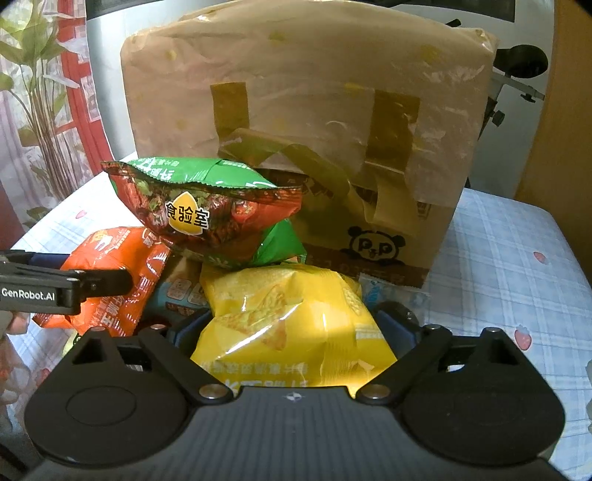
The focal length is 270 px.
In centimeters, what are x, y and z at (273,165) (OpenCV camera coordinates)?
(-1.3, -5.6, 19.3)

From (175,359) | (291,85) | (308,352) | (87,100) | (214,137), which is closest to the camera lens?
(175,359)

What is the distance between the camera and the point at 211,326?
0.348 ft

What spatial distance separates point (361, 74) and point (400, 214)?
9.9 cm

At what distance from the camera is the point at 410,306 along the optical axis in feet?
0.67

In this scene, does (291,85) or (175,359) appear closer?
(175,359)

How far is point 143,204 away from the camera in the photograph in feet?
0.50

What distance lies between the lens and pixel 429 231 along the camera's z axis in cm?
18.5

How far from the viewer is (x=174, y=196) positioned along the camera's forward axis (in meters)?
0.14

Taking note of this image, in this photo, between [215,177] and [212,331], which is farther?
[215,177]

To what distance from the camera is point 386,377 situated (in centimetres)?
6.1

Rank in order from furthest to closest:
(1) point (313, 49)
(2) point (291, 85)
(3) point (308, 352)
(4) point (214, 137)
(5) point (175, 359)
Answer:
(4) point (214, 137) > (2) point (291, 85) > (1) point (313, 49) > (3) point (308, 352) > (5) point (175, 359)

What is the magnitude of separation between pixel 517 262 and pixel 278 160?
0.30 meters

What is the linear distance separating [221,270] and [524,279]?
12.64 inches

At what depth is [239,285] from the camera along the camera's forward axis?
129mm

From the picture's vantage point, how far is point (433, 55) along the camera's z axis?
0.11 m

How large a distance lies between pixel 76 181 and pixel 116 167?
2.192ft

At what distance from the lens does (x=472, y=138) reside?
0.436ft

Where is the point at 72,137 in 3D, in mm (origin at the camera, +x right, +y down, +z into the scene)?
(-597, -291, 532)

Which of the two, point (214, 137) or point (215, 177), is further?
point (214, 137)

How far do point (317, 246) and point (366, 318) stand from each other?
0.12 meters

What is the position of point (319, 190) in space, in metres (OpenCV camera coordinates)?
(0.020, -0.038, 0.194)

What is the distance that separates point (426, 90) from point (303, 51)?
7.5cm
